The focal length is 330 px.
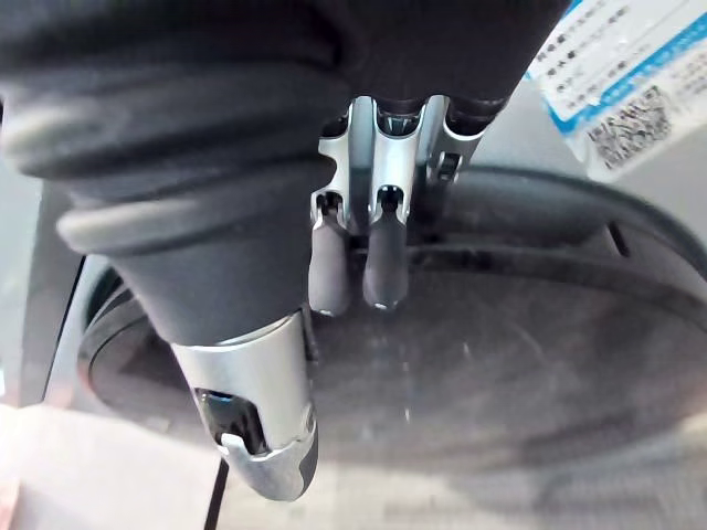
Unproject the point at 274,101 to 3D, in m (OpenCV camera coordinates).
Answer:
(-0.009, -0.024, 0.045)

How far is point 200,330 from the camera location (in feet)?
0.190

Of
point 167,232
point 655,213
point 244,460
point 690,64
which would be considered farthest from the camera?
point 655,213

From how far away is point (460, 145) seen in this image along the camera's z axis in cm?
10.9

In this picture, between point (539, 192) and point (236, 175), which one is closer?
point (236, 175)

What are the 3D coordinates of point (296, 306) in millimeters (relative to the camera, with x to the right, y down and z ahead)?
(-9, 6, 64)

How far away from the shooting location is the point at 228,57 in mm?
40

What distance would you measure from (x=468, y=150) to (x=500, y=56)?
0.055m

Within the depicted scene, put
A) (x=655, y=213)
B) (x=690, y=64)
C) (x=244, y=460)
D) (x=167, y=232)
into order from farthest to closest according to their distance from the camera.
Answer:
(x=655, y=213) > (x=690, y=64) > (x=244, y=460) > (x=167, y=232)

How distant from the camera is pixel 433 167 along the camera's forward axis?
122 millimetres

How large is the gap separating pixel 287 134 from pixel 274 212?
0.038ft

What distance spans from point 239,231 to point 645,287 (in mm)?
166

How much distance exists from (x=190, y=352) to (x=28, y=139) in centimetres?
3.8

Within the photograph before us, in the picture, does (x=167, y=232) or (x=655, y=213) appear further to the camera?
(x=655, y=213)

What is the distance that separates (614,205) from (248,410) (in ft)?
0.560

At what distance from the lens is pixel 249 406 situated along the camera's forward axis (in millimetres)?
65

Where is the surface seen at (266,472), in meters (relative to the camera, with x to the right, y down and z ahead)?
(-0.017, 0.044, 0.076)

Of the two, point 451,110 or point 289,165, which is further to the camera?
point 451,110

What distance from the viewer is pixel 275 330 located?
62mm

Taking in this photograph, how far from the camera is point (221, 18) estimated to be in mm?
38

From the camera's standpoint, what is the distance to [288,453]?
0.075m

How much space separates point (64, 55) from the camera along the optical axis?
0.118 ft
